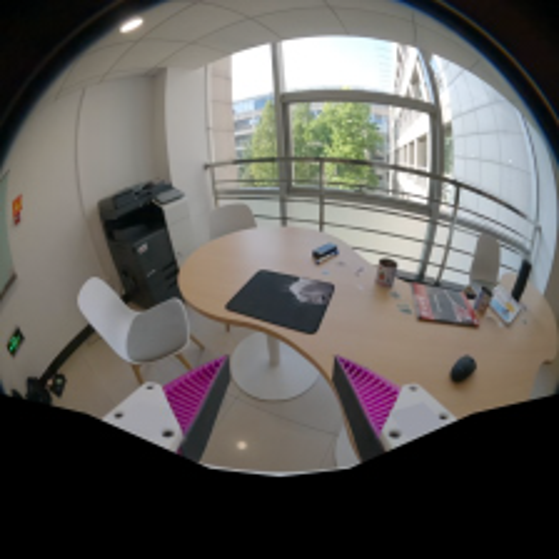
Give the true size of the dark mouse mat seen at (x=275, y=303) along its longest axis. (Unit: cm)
29.5 cm.
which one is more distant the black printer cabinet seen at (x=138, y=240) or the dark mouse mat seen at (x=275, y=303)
The black printer cabinet.
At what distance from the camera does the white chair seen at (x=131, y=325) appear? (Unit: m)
1.015 m.
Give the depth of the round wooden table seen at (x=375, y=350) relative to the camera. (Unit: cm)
49.8 cm.
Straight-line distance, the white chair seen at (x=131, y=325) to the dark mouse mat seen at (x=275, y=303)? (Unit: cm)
92.4 cm.
